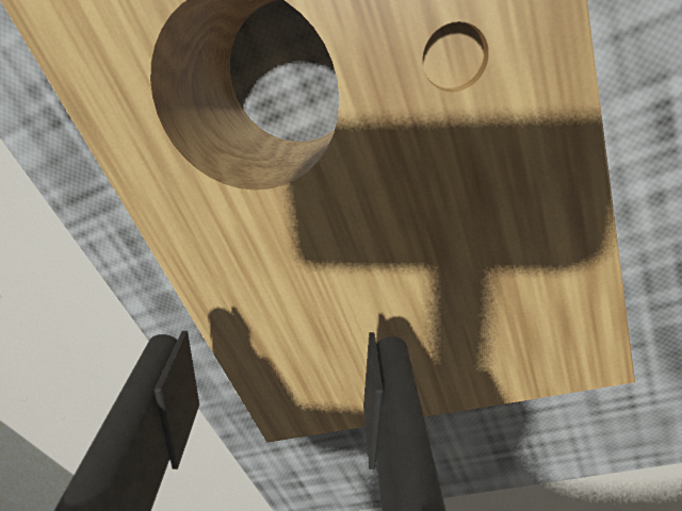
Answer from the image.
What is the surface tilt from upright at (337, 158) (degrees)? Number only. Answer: 90
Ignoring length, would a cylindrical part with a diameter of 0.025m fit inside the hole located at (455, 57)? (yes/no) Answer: No
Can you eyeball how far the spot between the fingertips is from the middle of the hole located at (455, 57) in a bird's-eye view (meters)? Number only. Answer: 0.074
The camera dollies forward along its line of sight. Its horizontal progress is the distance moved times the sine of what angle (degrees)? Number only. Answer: 28
